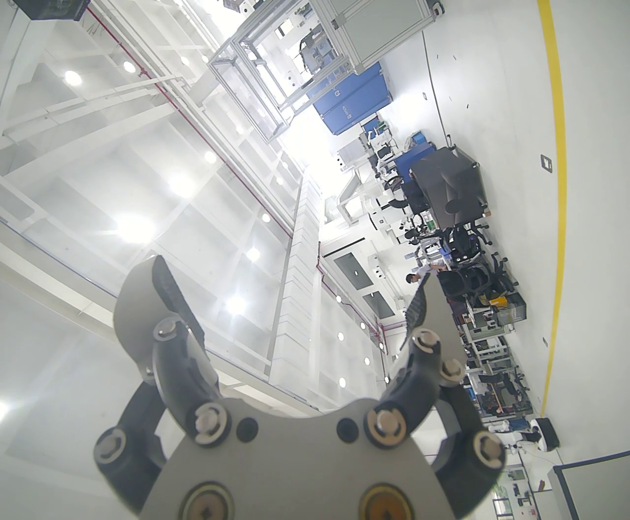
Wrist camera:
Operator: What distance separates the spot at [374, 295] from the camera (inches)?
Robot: 342.5 inches
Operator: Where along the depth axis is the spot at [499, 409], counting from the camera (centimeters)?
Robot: 493.8 centimeters
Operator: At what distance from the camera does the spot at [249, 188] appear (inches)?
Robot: 232.6 inches
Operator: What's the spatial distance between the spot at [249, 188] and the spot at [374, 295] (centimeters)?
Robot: 575.9 centimeters
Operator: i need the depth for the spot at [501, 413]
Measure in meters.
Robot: 4.887 meters
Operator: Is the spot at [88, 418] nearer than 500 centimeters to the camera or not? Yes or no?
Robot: yes
